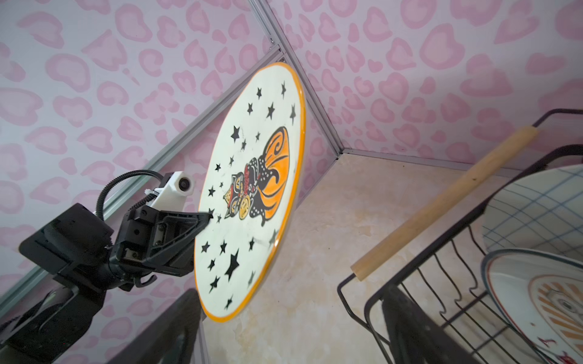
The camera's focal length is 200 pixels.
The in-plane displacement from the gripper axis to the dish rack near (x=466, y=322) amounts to 26 centimetres to the right and 22 centimetres down.
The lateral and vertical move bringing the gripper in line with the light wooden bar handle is 24 centimetres to the right and 2 centimetres up.
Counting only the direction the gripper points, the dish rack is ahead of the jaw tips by 12 centimetres.
